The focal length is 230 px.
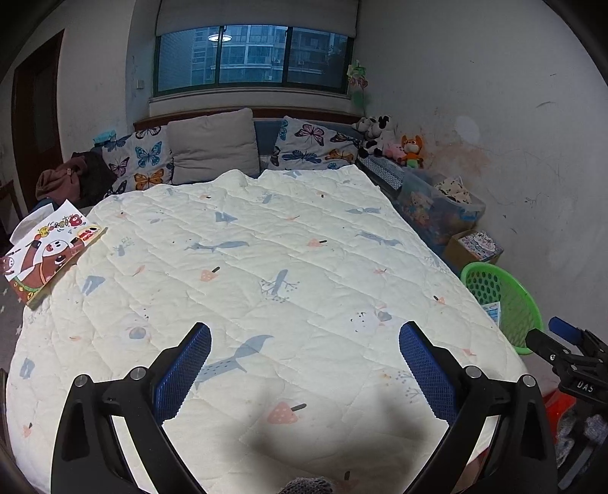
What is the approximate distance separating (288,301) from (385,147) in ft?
5.106

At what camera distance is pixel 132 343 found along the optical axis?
0.209 m

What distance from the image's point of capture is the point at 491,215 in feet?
2.906

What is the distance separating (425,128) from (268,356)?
5.304ft

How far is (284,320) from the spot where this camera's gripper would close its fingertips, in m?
0.143

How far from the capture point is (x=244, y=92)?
5.783 feet

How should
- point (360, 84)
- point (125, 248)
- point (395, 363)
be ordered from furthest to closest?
point (360, 84)
point (125, 248)
point (395, 363)

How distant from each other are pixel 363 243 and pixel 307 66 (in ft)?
7.966

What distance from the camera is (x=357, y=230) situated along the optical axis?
1.434 ft

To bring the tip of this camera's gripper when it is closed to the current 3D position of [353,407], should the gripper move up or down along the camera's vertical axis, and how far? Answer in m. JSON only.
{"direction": "down", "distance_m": 0.109}

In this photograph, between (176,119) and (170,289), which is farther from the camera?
(176,119)

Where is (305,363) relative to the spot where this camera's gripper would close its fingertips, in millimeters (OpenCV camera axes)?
(2, 74, 95)

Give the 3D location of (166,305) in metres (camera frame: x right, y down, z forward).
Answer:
(-0.176, 0.060, 0.260)

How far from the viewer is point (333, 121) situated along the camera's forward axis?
1772mm

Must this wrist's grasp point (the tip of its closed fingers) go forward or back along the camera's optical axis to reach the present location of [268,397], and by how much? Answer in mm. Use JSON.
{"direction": "forward", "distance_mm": 62}

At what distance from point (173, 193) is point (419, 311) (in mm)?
573

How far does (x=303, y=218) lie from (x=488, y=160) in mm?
1101

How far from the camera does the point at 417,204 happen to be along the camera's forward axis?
1076mm

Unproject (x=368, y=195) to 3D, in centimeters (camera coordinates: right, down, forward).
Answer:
(16.5, -16.1, 56.2)

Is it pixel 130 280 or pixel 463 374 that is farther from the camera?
pixel 130 280

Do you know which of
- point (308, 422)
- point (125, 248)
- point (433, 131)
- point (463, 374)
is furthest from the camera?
point (433, 131)

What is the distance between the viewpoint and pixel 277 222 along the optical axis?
43.0 cm

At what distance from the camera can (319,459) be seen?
0.148 metres

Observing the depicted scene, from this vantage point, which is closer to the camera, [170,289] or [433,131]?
[170,289]

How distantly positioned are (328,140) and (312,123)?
22.7 cm

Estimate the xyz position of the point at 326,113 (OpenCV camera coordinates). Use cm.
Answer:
(20.0, -125.5, 174.4)

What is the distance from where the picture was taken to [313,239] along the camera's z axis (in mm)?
395
